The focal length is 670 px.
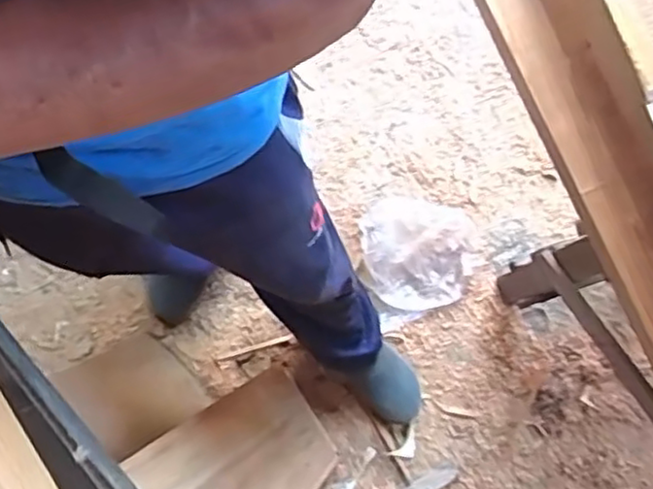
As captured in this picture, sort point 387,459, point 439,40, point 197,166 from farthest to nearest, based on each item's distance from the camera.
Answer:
1. point 439,40
2. point 387,459
3. point 197,166

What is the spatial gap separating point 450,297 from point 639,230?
0.527 metres

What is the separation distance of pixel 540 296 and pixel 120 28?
3.479 ft

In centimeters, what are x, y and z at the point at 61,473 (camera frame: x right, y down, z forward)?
(-15.4, 13.3, 38.5)

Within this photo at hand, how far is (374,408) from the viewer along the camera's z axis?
1255 millimetres

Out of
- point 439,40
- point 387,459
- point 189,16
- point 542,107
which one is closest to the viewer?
point 189,16

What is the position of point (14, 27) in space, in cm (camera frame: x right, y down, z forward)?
(-11.3, -7.9, 24.0)

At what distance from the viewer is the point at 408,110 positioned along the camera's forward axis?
1.369 m

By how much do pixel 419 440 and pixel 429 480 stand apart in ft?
0.249

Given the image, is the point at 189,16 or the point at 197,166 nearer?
the point at 189,16

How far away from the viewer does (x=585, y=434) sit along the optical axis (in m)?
1.273

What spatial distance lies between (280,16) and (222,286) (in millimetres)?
1027

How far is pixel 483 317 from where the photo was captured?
4.285ft

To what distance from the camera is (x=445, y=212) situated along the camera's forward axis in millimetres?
1317

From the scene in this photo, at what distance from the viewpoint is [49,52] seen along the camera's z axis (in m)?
0.242

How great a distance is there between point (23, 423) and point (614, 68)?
2.233ft

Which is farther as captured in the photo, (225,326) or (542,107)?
(225,326)

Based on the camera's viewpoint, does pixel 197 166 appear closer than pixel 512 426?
Yes

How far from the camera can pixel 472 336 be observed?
1298mm

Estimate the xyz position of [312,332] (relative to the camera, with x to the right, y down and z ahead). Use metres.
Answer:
(-0.022, 0.139, 1.060)

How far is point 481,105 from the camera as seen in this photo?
1376 mm

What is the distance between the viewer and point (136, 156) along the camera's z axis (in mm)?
463

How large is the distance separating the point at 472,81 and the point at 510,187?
235 millimetres
